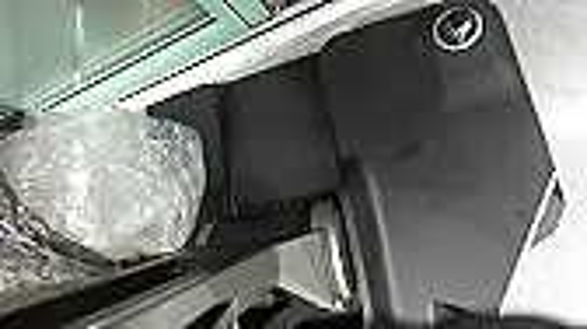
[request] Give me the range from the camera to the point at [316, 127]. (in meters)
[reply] 0.461 meters
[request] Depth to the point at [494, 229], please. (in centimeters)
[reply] 34.5 centimeters
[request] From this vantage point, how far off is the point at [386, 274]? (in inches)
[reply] 14.3 inches
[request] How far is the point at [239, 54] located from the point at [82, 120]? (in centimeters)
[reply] 55.1 centimeters
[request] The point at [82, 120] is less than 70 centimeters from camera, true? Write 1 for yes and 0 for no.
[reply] 1
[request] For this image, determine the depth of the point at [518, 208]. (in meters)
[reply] 0.339 meters
